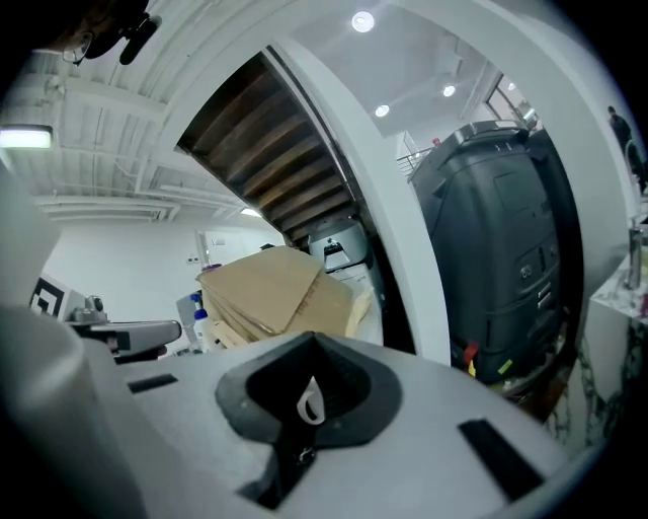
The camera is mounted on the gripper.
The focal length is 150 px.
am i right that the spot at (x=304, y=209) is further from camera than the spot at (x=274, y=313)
yes
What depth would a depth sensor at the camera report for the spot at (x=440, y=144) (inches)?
It's roughly 13.6 inches from the lens.
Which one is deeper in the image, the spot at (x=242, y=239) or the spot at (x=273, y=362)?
Farther: the spot at (x=242, y=239)
